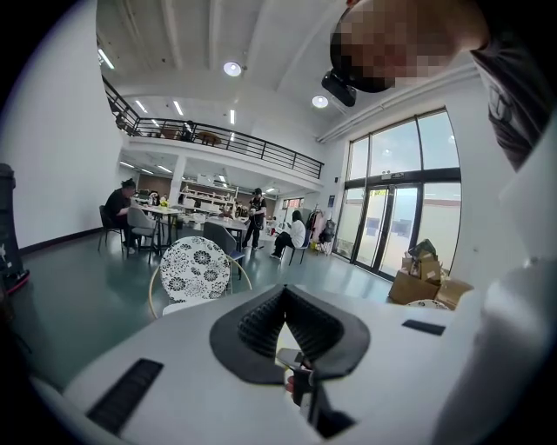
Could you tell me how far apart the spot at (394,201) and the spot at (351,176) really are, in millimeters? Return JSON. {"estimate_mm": 1872}
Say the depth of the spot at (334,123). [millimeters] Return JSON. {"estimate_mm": 4305}
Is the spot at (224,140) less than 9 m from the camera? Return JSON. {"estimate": true}
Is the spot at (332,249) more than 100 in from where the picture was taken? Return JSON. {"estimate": true}
